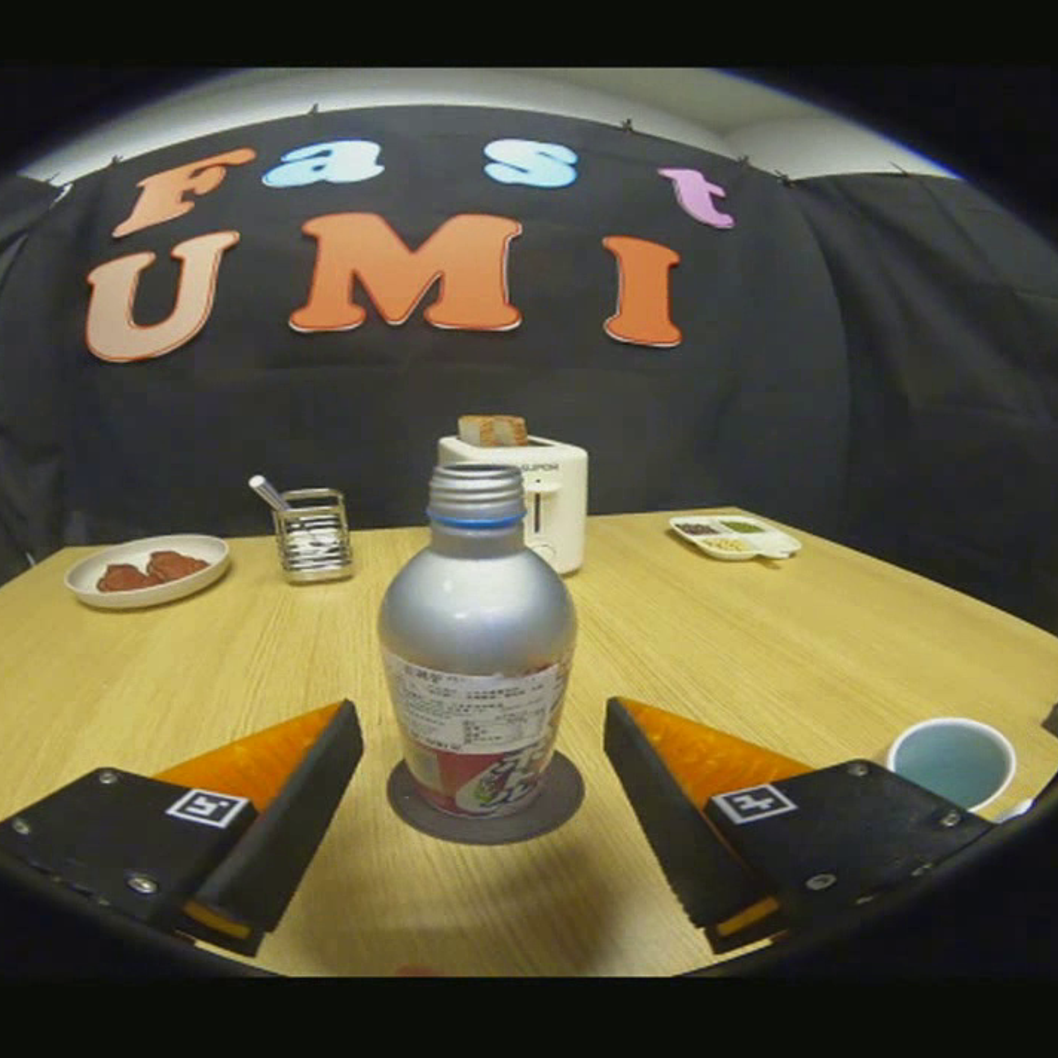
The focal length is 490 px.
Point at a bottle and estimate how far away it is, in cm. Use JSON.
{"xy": [479, 656], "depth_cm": 13.4}
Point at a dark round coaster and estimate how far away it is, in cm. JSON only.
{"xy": [413, 809], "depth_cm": 18.0}
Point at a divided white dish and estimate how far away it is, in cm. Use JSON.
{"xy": [736, 535], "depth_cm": 52.6}
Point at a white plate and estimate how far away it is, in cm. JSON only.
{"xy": [147, 568], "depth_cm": 44.7}
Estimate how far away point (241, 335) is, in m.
0.546
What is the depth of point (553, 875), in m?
0.143
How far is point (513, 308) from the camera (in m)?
0.570
